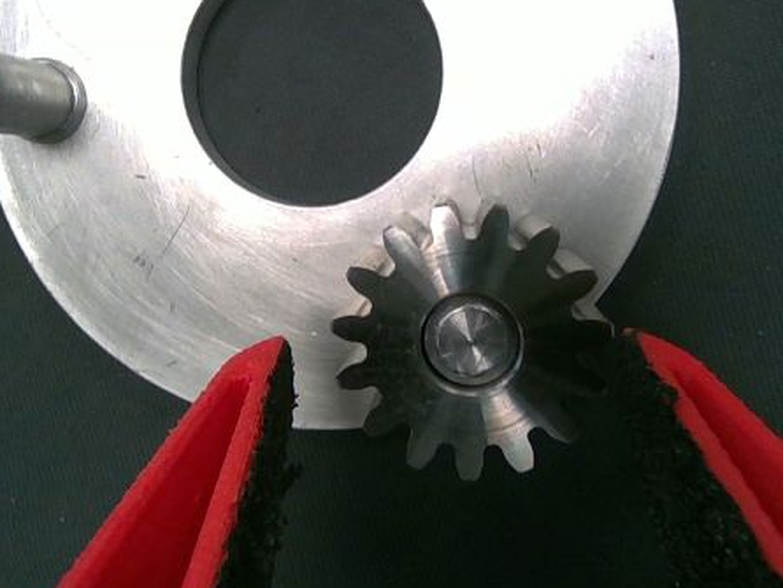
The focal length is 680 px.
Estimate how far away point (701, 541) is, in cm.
7.0
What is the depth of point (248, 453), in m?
0.070
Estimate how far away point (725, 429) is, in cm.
7.4
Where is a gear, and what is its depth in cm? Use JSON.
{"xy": [478, 330], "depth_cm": 9.4}
